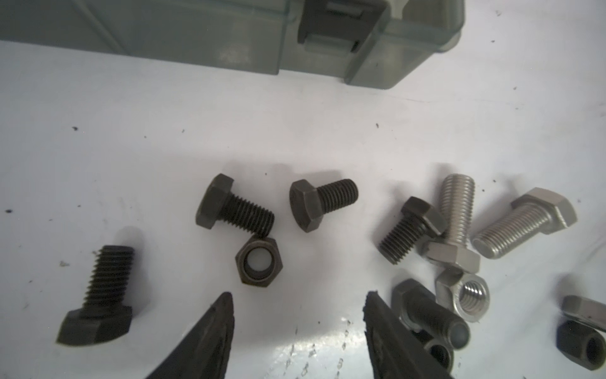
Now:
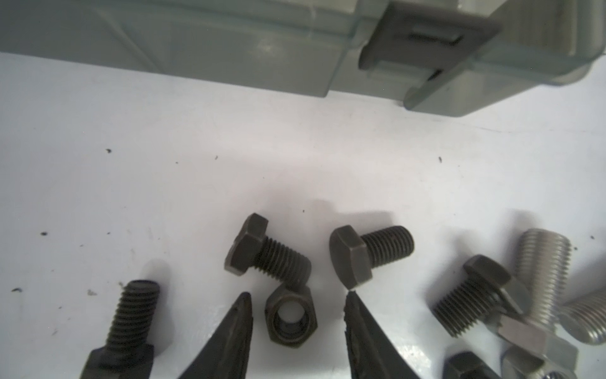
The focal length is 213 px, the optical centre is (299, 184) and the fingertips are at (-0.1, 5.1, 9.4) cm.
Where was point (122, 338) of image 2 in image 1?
[101, 293]
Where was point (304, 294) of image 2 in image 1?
[269, 240]
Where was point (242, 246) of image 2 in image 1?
[209, 196]
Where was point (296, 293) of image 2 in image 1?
[262, 240]
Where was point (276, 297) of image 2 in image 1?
[244, 246]
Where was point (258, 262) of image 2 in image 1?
[225, 214]
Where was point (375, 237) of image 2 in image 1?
[327, 187]
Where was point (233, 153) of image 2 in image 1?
[198, 127]
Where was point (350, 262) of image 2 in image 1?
[304, 204]
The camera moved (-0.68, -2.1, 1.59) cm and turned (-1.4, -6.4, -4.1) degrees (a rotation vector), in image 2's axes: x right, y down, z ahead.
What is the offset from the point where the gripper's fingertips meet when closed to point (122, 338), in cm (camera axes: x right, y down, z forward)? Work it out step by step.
In image 1: (101, 293)
Lens distortion: small
Corrected for the turn = (101, 293) rotated by (1.4, 6.4, 4.1) degrees = (137, 265)
Disparity in y = 265 - 338 = -73 px
Pixels from centre = 265 - 184 = 81 px
Depth = (focal length * move down - pixels from centre * move ahead) / disparity = (213 * (-2.1) - 81 * 1.59) / (-73) = (-447.3 - 128.79) / (-73) = -576.09 / (-73) = 7.9 cm
Right of the camera: about -6.6 cm
Down from the camera: about 5.4 cm
Offset = (right, down, depth) - fingertips = (-6.6, 5.4, 7.9) - (-0.1, 5.1, 9.4) = (-6.5, 0.3, -1.5) cm
Between the fingers? no
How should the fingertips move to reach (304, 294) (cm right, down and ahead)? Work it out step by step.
In image 1: (269, 240)
Lens distortion: small
Corrected for the turn = (269, 240) rotated by (1.4, 6.4, 4.1) degrees = (289, 233)
Disparity in y = 233 - 294 = -61 px
Pixels from centre = 233 - 184 = 49 px
Depth = (focal length * move down - pixels from centre * move ahead) / disparity = (213 * (-2.1) - 49 * 1.59) / (-61) = (-447.3 - 77.91) / (-61) = -525.21 / (-61) = 8.6 cm
Right of the camera: about 0.2 cm
Down from the camera: about 4.2 cm
Offset = (right, down, depth) - fingertips = (0.2, 4.2, 8.6) - (-0.1, 5.1, 9.4) = (0.3, -0.9, -0.8) cm
Between the fingers? maybe
